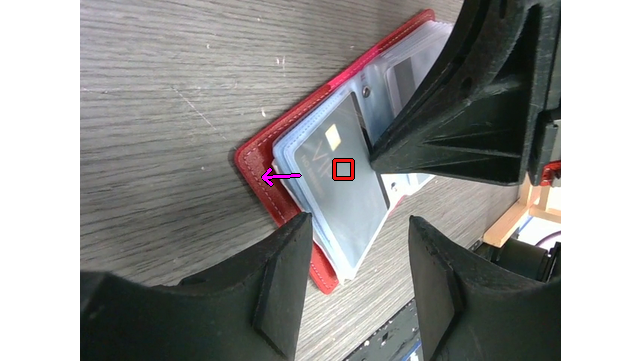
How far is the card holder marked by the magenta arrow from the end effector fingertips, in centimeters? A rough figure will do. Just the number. 5
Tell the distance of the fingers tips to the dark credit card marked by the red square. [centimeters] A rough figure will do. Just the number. 3
